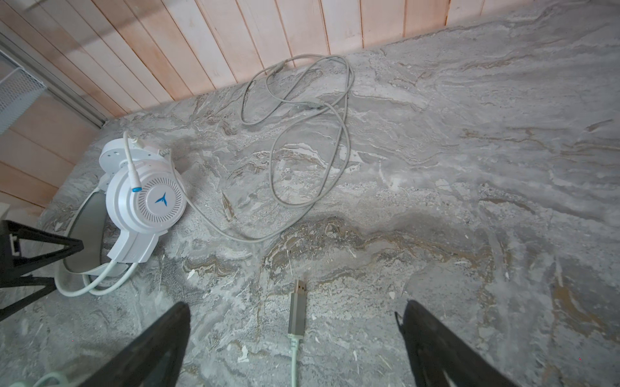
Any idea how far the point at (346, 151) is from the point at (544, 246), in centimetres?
20.2 centimetres.
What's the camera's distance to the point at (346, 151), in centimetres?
29.4 centimetres.
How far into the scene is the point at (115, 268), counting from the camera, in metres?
0.330 metres.
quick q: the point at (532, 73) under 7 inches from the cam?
No.
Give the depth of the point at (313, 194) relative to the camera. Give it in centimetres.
27.8 centimetres.
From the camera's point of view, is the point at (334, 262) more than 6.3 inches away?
Yes.
